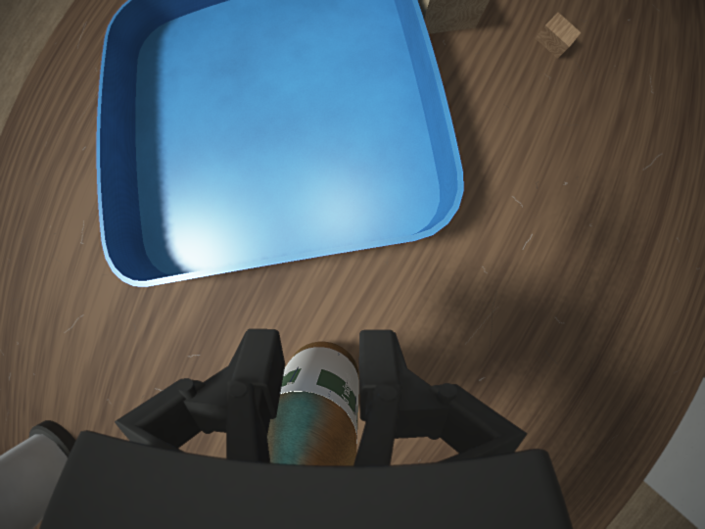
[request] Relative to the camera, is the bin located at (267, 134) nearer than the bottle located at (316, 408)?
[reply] no
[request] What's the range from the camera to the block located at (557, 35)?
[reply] 207 millimetres
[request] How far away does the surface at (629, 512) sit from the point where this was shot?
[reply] 945 millimetres
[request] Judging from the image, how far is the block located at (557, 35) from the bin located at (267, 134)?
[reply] 244 millimetres
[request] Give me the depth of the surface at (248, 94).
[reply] 235 millimetres
